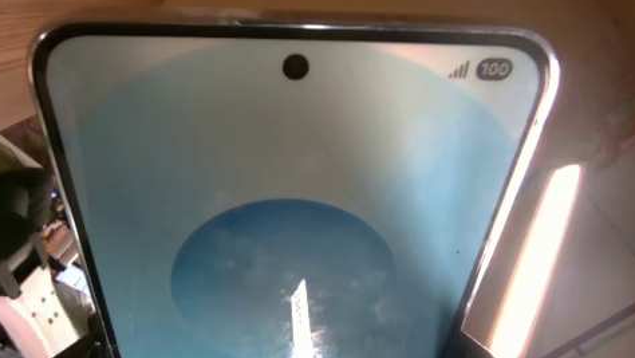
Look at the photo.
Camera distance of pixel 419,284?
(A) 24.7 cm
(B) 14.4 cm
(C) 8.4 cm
(C)
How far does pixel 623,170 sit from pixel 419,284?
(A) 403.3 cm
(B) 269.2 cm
(B)
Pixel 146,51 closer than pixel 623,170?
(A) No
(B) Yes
(B)
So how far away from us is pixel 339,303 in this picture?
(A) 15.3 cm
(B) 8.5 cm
(B)
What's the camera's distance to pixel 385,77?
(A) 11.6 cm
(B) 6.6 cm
(B)
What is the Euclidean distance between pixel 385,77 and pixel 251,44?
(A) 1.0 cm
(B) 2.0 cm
(B)
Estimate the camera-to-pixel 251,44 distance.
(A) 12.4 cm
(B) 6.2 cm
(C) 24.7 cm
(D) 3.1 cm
(B)
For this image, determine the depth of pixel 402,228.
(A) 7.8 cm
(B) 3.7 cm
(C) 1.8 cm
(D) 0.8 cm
(A)
